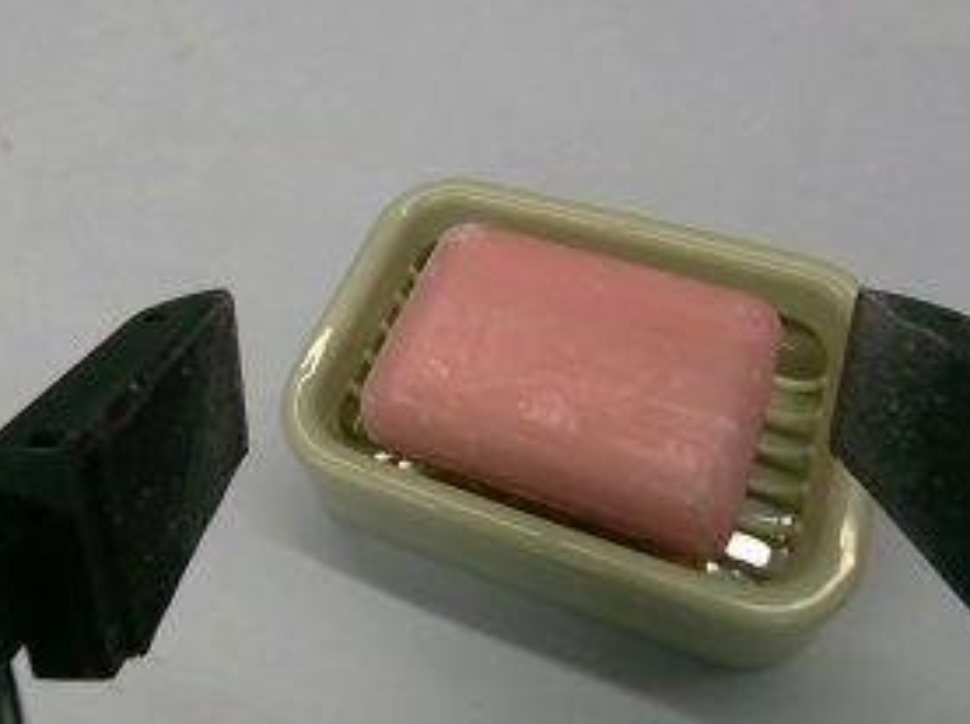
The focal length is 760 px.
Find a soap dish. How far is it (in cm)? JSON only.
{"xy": [740, 606], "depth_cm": 13.6}
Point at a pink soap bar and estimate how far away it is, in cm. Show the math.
Position in the image: (565, 382)
Edges: (397, 321), (753, 439)
Apparent size = √((753 − 397)² + (439 − 321)²) = 375 px
Real size ≈ 7.3 cm
Depth = focal length × real size ÷ apparent size = 760 × 7.3 ÷ 375 = 14.8 cm
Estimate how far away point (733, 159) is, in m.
0.23
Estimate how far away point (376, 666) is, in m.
0.17
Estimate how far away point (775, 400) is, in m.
0.17
